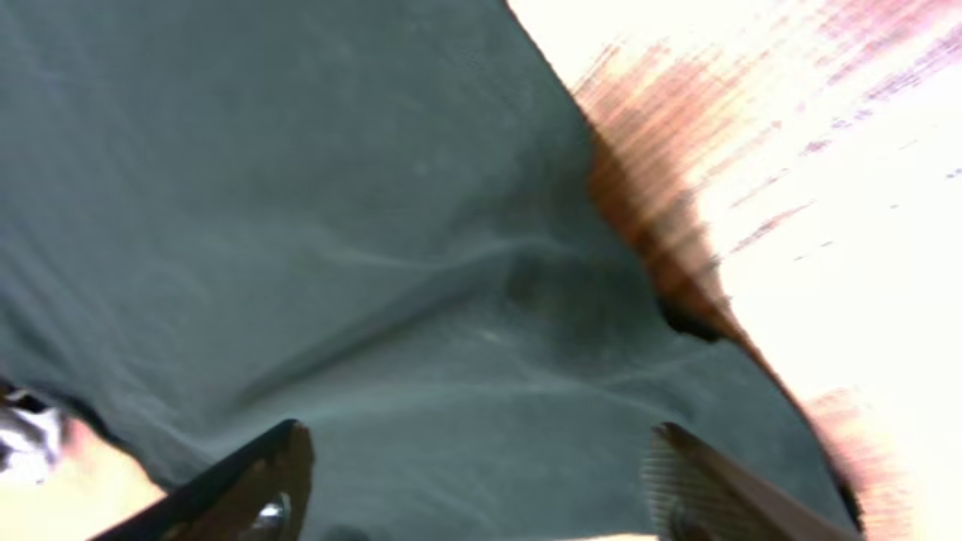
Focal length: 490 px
The gap from the gripper tips to the black fabric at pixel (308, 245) is around 5.4 inches.
